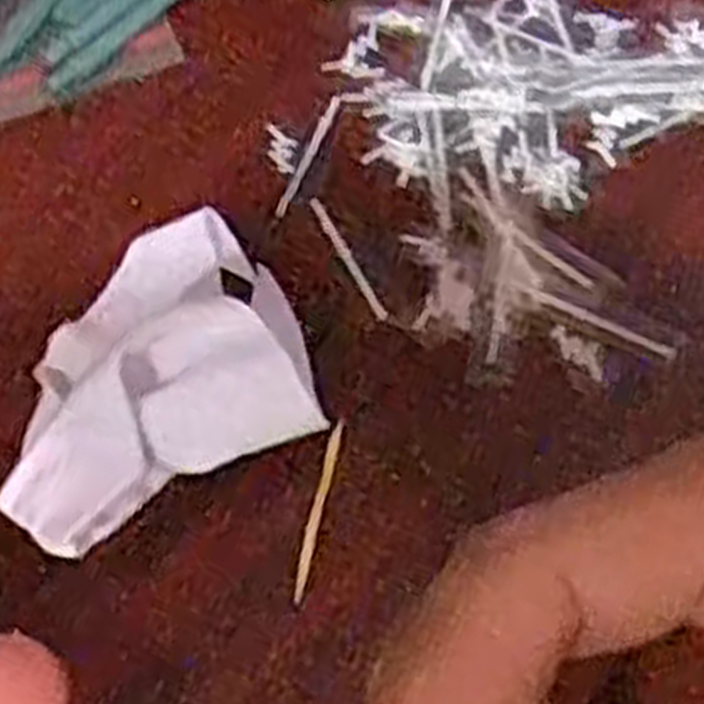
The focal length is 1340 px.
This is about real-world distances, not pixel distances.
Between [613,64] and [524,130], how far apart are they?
0.043 m

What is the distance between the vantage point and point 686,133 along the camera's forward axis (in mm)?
457

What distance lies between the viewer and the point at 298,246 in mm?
447

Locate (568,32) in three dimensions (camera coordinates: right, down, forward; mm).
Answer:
(79, -117, 483)

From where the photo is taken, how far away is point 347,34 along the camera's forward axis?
1.636ft

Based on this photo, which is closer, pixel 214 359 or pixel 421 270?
pixel 214 359

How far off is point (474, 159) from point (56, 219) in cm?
14.3

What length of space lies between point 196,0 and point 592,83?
0.153 meters

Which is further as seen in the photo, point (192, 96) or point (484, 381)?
point (192, 96)

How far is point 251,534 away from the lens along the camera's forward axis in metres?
0.386

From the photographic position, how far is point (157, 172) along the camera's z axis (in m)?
0.461

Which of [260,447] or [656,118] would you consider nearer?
[260,447]

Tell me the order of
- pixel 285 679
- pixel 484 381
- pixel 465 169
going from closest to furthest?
1. pixel 285 679
2. pixel 484 381
3. pixel 465 169

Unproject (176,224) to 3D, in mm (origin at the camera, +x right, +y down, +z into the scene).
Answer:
(-57, -41, 439)

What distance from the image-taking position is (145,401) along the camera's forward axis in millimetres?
383

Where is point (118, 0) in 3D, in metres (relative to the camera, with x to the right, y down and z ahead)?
(-0.086, -0.130, 0.501)

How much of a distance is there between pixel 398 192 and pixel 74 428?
0.144 metres

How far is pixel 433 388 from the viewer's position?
41.0 centimetres

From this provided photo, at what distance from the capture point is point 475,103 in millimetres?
467

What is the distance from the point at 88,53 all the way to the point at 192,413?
0.564 ft

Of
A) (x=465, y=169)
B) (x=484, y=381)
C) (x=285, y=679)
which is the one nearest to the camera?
(x=285, y=679)

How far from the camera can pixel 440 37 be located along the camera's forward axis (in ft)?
1.605

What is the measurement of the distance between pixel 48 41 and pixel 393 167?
138 millimetres
